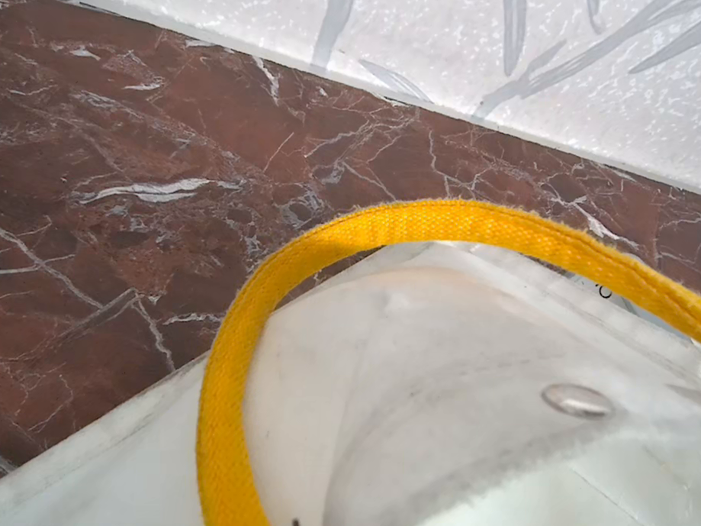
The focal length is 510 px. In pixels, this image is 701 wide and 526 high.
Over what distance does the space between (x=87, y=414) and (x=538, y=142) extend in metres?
0.552

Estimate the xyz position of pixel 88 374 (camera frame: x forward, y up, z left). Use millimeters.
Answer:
(317, -66, 167)

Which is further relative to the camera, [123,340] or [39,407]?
[123,340]

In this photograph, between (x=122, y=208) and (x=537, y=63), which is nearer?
(x=122, y=208)

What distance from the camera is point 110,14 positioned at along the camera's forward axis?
48.2 centimetres

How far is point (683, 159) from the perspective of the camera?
69.7 cm

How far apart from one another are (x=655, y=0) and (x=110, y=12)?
538 millimetres

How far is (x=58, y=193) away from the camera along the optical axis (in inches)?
14.67

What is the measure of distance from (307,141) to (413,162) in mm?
112

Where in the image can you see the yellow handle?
(223, 447)

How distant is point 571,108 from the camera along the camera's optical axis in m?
0.629

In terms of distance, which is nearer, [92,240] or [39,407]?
[39,407]

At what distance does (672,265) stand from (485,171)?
9.26 inches

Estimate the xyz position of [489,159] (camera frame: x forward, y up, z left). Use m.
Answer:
(0.568, 0.105, -0.149)

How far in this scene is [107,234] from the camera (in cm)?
36.9

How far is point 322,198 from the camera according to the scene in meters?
0.460

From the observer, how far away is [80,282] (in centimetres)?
34.5

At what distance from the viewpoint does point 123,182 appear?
397 millimetres
